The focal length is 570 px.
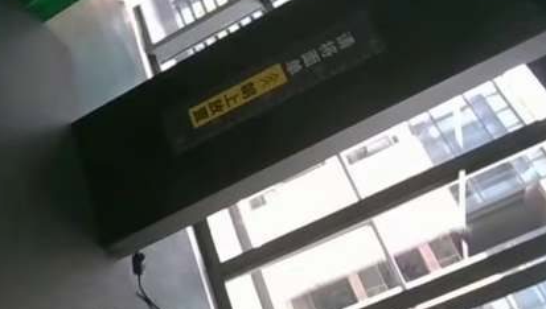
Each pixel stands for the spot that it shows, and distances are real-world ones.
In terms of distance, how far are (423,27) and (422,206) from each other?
2902 mm

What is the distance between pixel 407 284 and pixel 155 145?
2825 millimetres

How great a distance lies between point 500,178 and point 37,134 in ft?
9.973

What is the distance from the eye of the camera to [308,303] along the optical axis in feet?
10.849

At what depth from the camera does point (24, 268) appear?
36.4cm

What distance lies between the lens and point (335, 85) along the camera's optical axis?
1.644 ft

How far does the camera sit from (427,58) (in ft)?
1.612

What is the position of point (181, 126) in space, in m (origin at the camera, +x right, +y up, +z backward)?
(-0.085, 0.026, -0.527)

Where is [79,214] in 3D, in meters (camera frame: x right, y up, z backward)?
(-0.172, -0.053, -0.488)

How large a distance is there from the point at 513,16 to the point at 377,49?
0.102m

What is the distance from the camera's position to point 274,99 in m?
0.511

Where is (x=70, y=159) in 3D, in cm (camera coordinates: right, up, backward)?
(-19.4, -0.4, -52.7)

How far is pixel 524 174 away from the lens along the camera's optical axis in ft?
10.316

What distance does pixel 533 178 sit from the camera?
10.235ft

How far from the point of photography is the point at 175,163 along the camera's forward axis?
51.3 cm

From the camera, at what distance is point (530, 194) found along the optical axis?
3.086 meters

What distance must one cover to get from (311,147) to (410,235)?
2.890m

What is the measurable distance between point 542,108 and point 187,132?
10.207 ft
